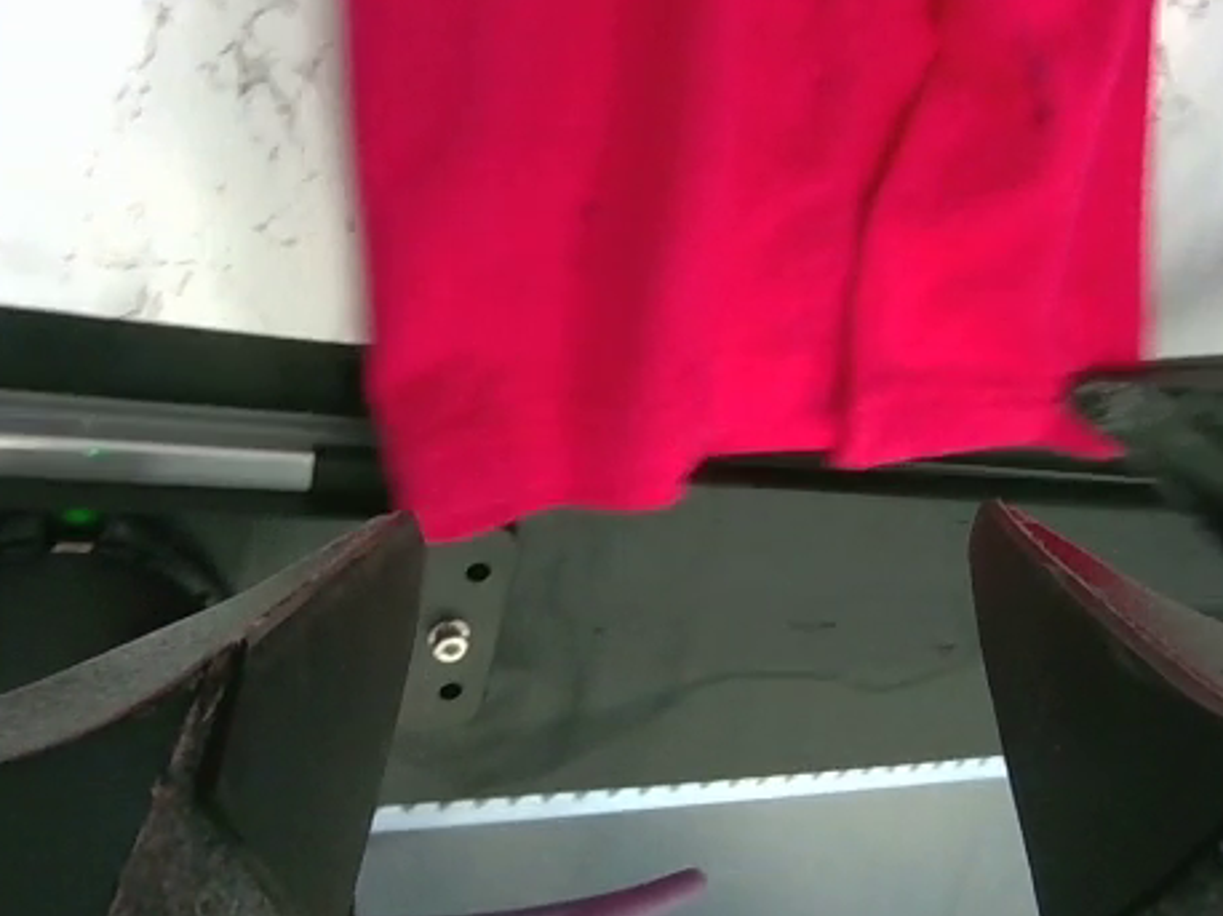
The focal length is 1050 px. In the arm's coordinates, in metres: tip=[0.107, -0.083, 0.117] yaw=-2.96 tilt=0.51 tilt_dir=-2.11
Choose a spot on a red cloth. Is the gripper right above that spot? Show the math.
Red cloth: at (754, 57)
Going straight down, the gripper lands at: (531, 275)
Offset right in the picture ~ 0.053 m
Offset up in the picture ~ 0.044 m
Picture right, in the arm's axes = (cos(yaw), sin(yaw)) = (cos(-2.96), sin(-2.96)) = (-0.984, -0.181)
Picture up, in the arm's axes = (-sin(yaw), cos(yaw)) = (0.181, -0.984)
Move = offset right * picture right + offset up * picture up = 0.053 * (-0.984, -0.181) + 0.044 * (0.181, -0.984) = (-0.044, -0.053) m
Target = tip + move = (0.107, -0.083) + (-0.044, -0.053) = (0.063, -0.136) m
Distance to move = sqrt((-0.044)**2 + (-0.053)**2) = 0.069 m
Lined up (within 0.02 m)? 0.069 >= 0.02, so no
